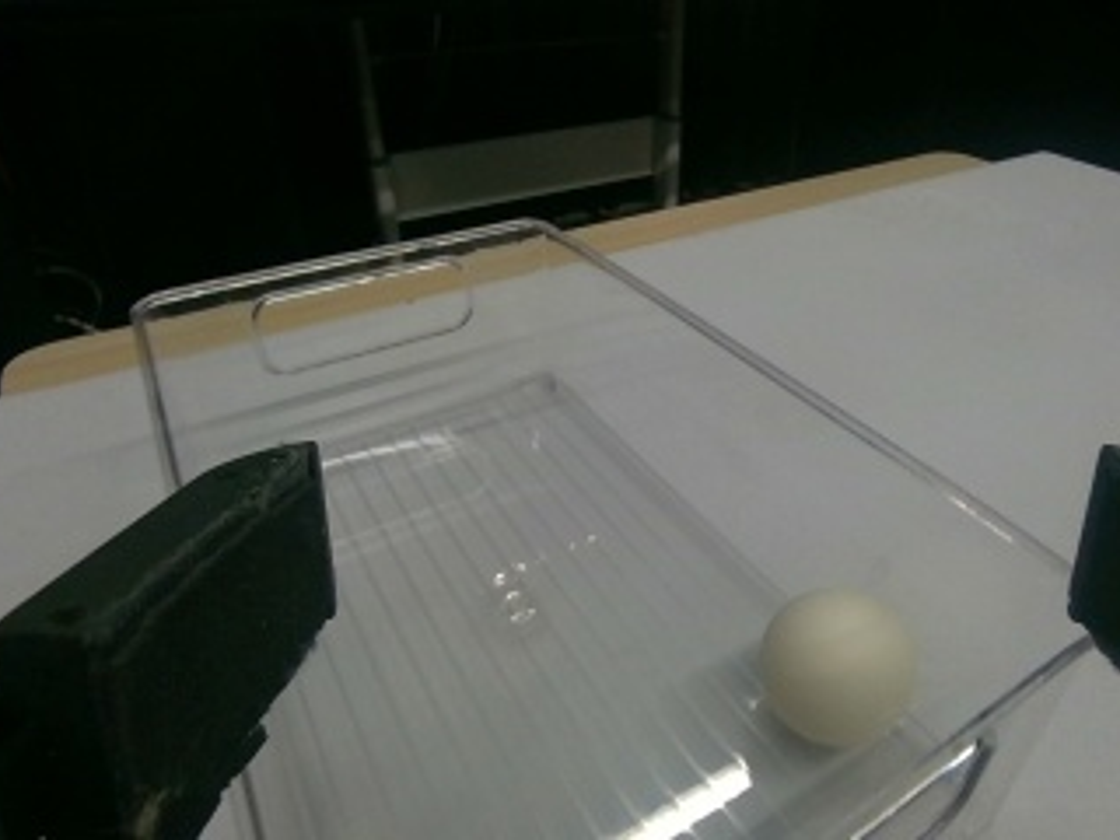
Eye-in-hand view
grip width for the ball at (838, 666) (m)	0.039
